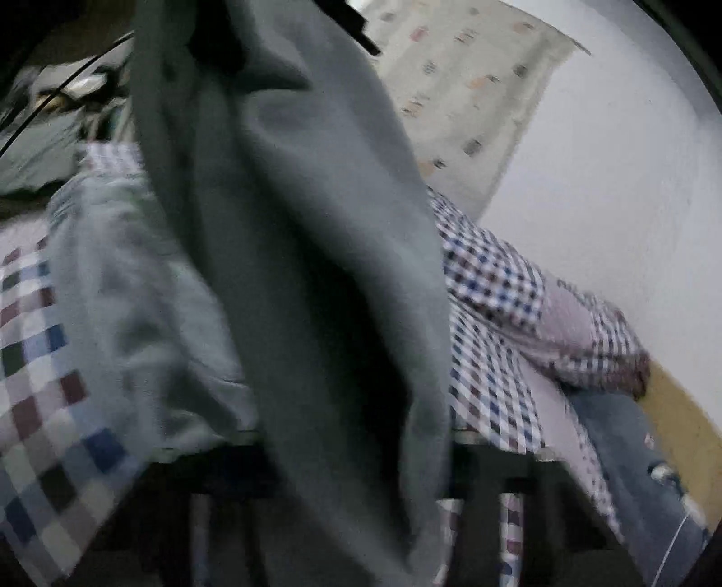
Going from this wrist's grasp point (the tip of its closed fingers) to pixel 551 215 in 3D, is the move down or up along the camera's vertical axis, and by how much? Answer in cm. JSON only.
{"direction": "up", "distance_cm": 48.1}

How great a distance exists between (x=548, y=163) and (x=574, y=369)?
911 mm

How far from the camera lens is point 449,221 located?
2.603 feet

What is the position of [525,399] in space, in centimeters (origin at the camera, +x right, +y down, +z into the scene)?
(36.6, 18.4, 50.6)

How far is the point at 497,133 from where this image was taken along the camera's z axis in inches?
38.43

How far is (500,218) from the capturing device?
1.068m

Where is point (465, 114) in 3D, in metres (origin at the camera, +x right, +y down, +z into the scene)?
(0.519, -0.946, 1.001)

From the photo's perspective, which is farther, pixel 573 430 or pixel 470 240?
pixel 470 240

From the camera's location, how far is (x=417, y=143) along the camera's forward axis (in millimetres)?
1109

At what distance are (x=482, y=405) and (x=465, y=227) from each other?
2.119 feet

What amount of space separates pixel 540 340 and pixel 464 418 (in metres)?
0.577

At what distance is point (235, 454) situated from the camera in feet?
0.216

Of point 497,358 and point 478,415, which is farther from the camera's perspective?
point 497,358

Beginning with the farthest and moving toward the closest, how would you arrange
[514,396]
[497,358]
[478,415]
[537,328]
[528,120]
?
[528,120] > [537,328] > [497,358] > [514,396] > [478,415]

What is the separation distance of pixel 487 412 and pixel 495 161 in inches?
45.05

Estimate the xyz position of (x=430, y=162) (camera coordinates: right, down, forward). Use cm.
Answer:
(34.2, -69.6, 111.4)

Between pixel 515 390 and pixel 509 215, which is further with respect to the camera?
pixel 509 215

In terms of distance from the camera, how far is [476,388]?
0.407 metres

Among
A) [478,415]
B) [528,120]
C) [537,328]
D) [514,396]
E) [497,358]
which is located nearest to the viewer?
[478,415]

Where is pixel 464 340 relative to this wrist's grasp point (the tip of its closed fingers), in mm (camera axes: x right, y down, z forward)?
(217, 17, 406)

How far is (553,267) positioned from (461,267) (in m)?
0.659

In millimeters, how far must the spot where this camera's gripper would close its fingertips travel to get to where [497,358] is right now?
586

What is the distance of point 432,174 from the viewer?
3.695 feet

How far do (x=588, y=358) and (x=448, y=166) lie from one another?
979 millimetres

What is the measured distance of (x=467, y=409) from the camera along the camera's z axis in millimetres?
343

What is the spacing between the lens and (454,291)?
0.756 meters
